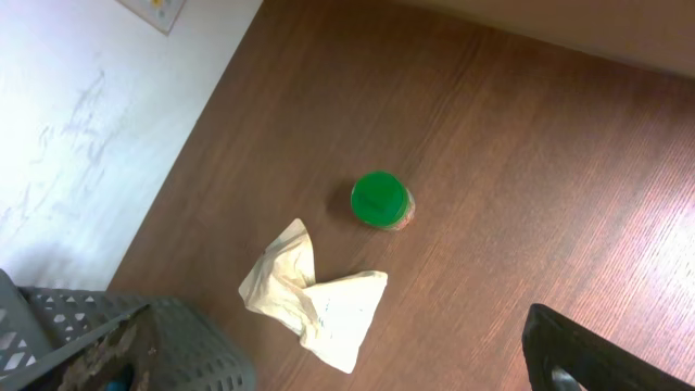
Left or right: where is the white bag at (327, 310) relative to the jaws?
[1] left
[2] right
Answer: [1]
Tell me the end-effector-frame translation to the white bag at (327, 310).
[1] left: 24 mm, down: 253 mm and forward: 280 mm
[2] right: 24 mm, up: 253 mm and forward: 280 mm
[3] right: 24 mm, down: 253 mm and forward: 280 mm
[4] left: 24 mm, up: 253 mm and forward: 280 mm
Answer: [1]
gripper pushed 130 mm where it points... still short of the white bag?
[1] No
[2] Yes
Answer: [2]
